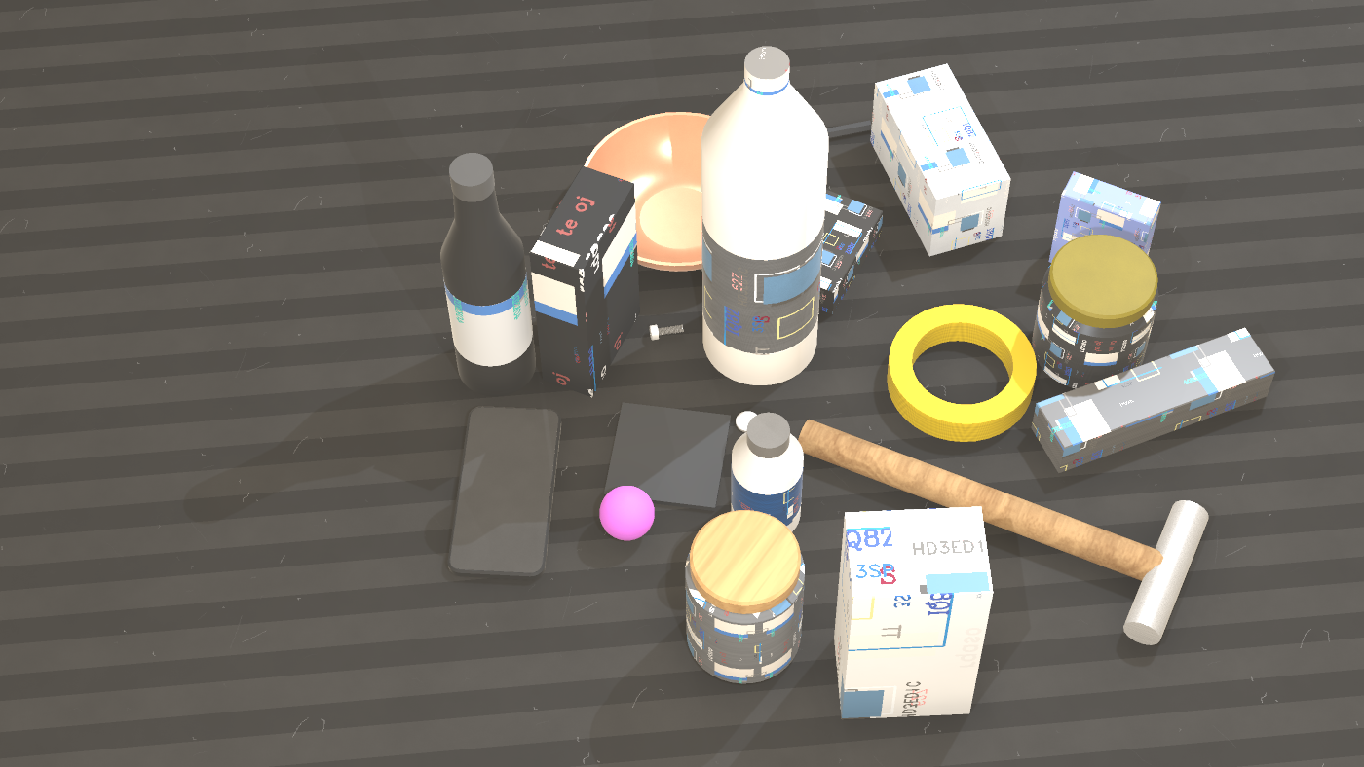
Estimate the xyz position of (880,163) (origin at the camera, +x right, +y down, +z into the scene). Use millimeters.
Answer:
(161, -180, 1897)

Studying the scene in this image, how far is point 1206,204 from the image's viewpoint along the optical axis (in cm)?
186.8

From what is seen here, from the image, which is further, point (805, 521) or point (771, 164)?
point (805, 521)

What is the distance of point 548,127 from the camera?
192.3 centimetres

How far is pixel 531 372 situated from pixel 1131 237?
46.7 centimetres

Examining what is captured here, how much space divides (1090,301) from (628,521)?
0.37 metres

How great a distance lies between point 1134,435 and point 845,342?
0.23 meters

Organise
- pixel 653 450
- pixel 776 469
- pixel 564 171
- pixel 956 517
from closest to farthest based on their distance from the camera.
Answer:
1. pixel 956 517
2. pixel 776 469
3. pixel 653 450
4. pixel 564 171

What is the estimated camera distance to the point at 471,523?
5.561 feet

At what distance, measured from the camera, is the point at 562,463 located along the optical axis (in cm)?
173.3

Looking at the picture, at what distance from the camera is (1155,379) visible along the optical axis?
1729mm

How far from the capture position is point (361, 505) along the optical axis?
171.4cm

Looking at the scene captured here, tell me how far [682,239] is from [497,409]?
0.22 meters

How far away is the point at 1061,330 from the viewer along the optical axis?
1.72 meters

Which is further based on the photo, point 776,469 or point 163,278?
point 163,278

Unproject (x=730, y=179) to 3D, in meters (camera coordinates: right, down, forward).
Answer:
(0.033, -0.139, 1.585)

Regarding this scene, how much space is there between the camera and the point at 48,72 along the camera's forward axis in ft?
6.45
